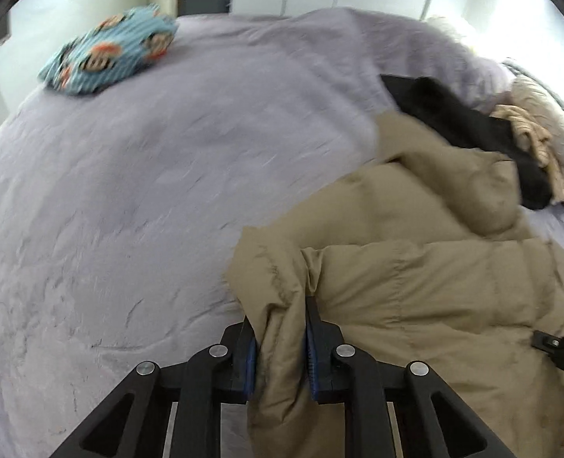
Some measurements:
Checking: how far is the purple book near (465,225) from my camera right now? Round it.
There isn't a purple book in this view.
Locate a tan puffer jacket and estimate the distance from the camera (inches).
(416,281), 5 in
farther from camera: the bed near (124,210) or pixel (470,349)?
The bed near (124,210) is the more distant one.
